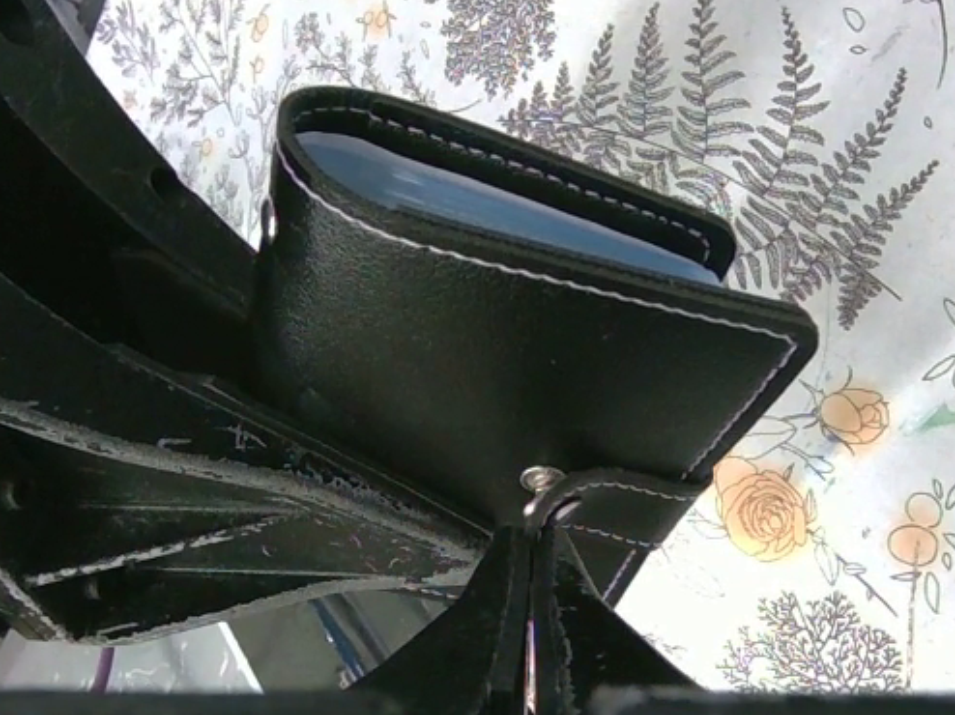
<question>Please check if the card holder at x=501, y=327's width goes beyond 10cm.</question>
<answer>No.</answer>
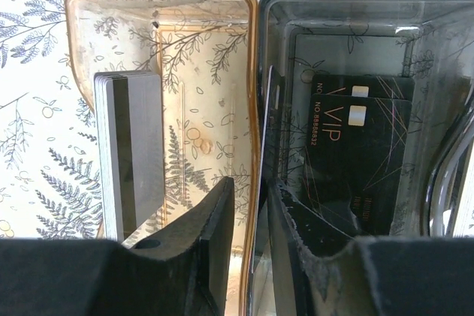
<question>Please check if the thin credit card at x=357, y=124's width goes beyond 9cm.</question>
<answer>No.</answer>
